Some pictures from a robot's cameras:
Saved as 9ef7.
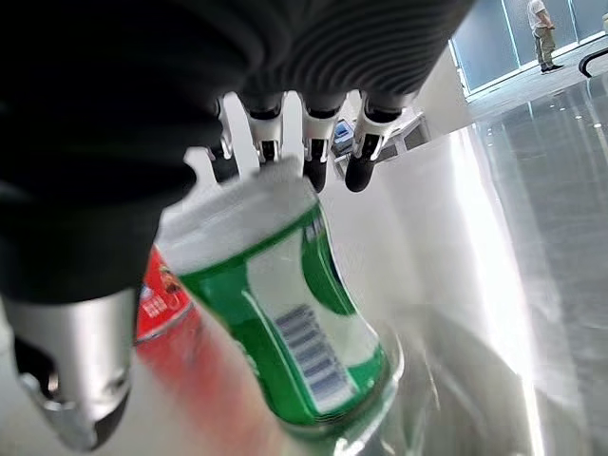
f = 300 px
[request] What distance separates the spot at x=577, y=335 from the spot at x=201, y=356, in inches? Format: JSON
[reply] {"result_in": 8.8}
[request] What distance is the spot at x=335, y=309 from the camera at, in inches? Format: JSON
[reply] {"result_in": 4.4}
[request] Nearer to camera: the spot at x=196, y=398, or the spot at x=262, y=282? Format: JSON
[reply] {"result": "spot at x=262, y=282"}
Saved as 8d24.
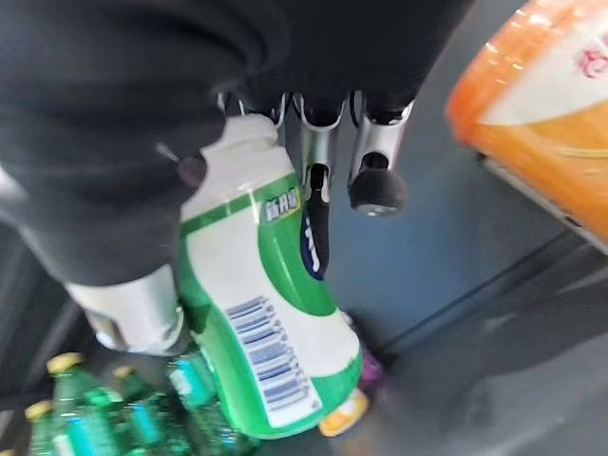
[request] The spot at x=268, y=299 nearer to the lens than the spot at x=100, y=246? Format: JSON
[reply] {"result": false}
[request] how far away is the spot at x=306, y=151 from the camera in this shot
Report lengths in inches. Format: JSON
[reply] {"result_in": 5.5}
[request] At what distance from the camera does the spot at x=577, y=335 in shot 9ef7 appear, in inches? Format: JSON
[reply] {"result_in": 5.4}
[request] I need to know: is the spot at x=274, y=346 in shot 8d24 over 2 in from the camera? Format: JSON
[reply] {"result": true}
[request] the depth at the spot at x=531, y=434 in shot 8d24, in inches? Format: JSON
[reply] {"result_in": 6.4}
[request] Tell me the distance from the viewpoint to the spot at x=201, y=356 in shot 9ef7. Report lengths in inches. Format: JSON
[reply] {"result_in": 9.1}
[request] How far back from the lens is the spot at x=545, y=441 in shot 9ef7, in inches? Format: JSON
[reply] {"result_in": 4.2}
